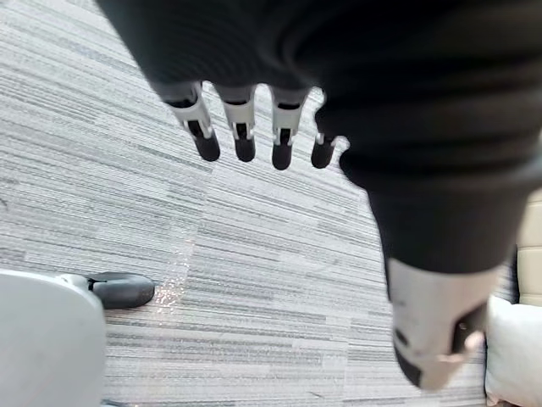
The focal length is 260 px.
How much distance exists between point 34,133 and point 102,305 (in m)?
0.342

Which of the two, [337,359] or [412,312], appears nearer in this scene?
[412,312]

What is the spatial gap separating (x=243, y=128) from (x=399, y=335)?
5.64 inches

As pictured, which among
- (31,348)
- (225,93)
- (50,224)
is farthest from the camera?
(50,224)

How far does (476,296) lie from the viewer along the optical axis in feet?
0.361

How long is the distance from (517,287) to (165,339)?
1339 millimetres

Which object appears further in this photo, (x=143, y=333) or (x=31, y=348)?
(x=143, y=333)

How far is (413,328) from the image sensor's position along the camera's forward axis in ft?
0.429

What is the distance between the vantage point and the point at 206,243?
570mm

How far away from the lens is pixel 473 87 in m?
0.079

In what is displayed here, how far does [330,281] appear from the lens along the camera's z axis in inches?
27.31

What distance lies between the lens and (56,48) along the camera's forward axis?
502mm

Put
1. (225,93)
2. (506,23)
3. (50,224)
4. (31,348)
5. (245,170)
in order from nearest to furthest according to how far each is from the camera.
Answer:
(506,23) → (225,93) → (31,348) → (50,224) → (245,170)

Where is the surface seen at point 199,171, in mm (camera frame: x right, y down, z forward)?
(-179, -92, 585)

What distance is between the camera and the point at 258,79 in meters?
0.081

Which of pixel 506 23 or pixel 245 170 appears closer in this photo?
pixel 506 23

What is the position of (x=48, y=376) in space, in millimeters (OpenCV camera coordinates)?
(-256, 183, 282)

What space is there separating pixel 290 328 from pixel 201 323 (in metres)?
0.216

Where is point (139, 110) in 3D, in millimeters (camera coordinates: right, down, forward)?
(-295, -216, 547)

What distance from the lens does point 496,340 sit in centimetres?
89.6

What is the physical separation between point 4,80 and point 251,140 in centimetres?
60.7

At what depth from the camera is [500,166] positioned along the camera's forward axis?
8.7 cm

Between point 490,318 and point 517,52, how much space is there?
3.895 ft
